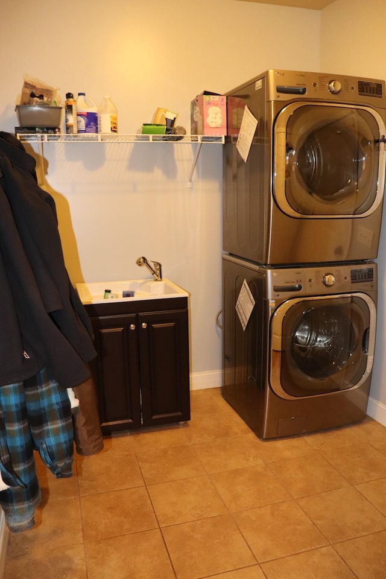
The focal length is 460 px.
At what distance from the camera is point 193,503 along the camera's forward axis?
77.2 inches

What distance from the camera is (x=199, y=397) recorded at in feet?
9.81

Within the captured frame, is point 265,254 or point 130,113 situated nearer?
point 265,254

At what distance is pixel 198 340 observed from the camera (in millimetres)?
3045

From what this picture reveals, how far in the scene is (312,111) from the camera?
2.14m

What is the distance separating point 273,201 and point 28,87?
1.31 m

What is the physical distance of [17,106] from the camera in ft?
7.26

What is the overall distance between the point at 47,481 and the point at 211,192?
6.10 ft

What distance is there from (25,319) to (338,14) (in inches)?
103

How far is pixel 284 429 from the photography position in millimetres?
2418

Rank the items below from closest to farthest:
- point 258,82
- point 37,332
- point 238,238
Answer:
point 37,332, point 258,82, point 238,238

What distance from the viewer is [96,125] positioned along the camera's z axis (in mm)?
2375

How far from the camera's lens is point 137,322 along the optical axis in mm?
2389

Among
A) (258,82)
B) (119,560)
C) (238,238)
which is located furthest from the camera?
(238,238)

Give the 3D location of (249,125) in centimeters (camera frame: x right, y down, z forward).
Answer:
(28, -82, 228)

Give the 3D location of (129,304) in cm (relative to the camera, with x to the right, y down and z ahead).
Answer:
(-33, 8, 236)

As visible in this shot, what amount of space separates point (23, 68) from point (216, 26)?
1.14 m

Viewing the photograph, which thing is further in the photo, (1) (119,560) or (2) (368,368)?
(2) (368,368)

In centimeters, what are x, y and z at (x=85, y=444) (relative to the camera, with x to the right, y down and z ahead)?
(-37, 54, 159)

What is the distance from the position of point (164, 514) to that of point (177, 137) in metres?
1.85

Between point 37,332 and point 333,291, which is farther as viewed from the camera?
point 333,291

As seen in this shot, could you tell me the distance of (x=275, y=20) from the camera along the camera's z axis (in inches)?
111

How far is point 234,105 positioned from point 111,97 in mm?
716
